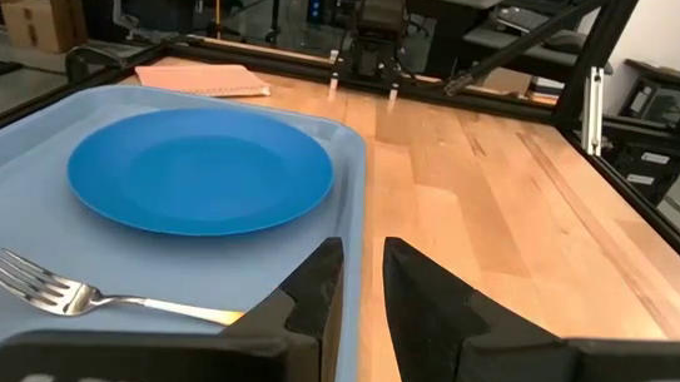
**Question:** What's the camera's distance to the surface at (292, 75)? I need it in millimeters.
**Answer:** About 735 millimeters.

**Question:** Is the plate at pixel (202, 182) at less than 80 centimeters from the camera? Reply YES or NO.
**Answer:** YES.

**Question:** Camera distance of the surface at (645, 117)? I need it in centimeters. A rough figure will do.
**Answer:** It's about 323 centimeters away.

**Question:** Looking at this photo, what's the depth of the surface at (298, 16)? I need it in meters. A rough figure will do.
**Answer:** Estimated at 3.55 meters.

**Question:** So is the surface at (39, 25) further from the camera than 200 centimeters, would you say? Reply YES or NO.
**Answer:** YES.

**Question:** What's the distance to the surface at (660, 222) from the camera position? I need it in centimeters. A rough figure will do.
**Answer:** Somewhere near 50 centimeters.

